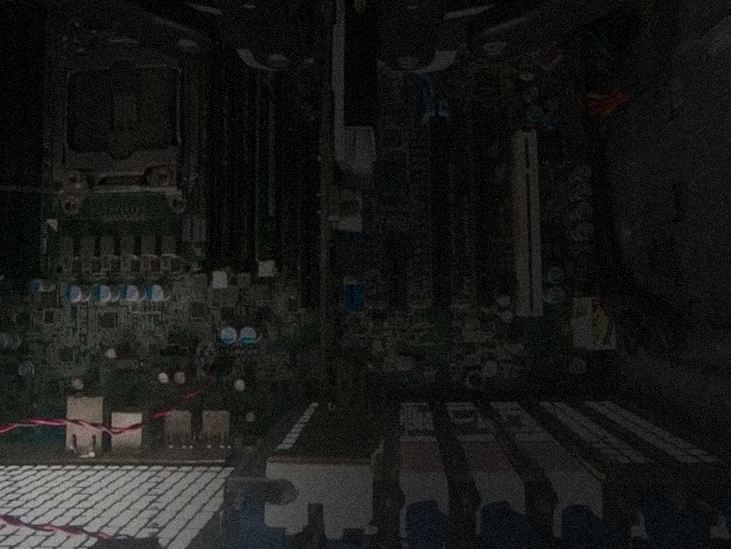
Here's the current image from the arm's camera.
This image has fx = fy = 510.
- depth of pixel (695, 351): 17 centimetres
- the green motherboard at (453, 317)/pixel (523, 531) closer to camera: pixel (523, 531)
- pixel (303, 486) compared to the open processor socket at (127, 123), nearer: pixel (303, 486)
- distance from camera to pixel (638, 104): 21 centimetres
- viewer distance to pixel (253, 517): 13 centimetres
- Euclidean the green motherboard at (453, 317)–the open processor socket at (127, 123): 19 centimetres
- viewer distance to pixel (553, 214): 24 centimetres
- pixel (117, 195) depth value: 26 centimetres
